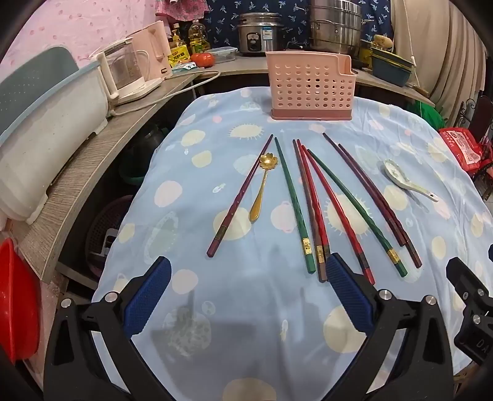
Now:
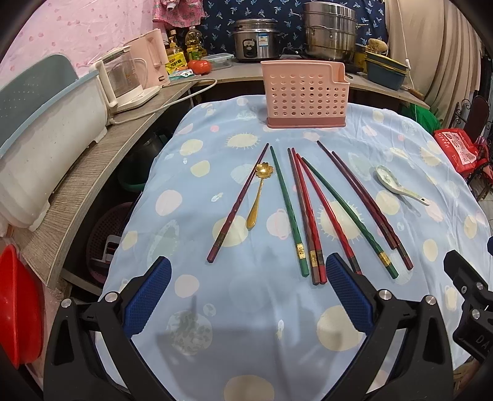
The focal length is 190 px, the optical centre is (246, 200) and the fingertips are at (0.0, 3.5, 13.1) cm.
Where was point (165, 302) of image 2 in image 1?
[163, 300]
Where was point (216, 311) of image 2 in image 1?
[216, 309]
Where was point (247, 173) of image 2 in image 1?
[251, 164]
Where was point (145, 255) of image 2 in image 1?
[142, 249]
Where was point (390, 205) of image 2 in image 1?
[399, 200]
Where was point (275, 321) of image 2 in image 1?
[278, 320]
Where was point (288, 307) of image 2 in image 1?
[293, 305]
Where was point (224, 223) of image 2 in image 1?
[226, 215]
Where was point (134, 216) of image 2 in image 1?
[132, 208]
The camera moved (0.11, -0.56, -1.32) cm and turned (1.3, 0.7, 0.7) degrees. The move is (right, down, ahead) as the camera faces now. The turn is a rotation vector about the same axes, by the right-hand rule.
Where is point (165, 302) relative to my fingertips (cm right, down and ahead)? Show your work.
Match in image 1: (163, 300)
Lens distortion: too large to triangulate
Depth by eye: about 17.9 cm
Right of the camera: about -9.3 cm
Down from the camera: about 11.6 cm
Offset = (right, down, depth) - fingertips = (-9.3, 11.6, 17.9) - (0.0, 3.5, 13.1) = (-9.3, 8.1, 4.8) cm
If I closed now, would that point be between the fingertips? no
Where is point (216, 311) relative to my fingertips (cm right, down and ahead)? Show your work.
Match in image 1: (216, 309)
Lens distortion: too large to triangulate
Depth by eye: about 17.2 cm
Right of the camera: about -3.1 cm
Down from the camera: about 11.6 cm
Offset = (right, down, depth) - fingertips = (-3.1, 11.6, 17.2) - (0.0, 3.5, 13.1) = (-3.1, 8.1, 4.1) cm
If I closed now, would that point be between the fingertips? no
